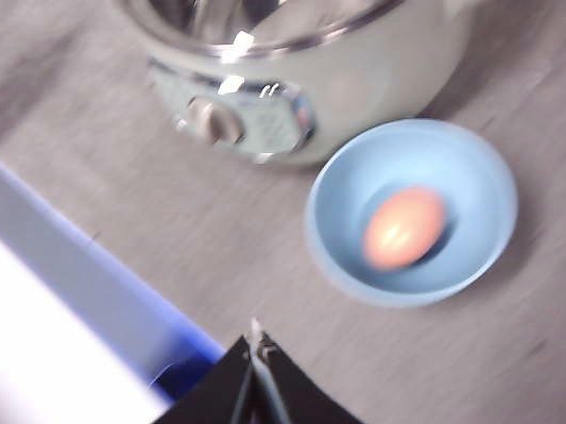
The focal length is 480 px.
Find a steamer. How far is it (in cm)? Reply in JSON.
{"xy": [332, 75], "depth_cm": 27.8}
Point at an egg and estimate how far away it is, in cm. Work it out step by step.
Position in the image: (405, 226)
Edge pixels: (372, 264), (436, 193)
Size in pixels = √((436 − 372)² + (264 − 193)²) = 96 px
Real size ≈ 6.3 cm
Distance = focal length × real size ÷ size in pixels = 480 × 6.3 ÷ 96 = 31.5 cm
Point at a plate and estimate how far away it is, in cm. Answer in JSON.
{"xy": [481, 174], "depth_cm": 30.5}
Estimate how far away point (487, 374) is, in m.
0.305
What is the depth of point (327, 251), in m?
0.310
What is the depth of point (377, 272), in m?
0.332
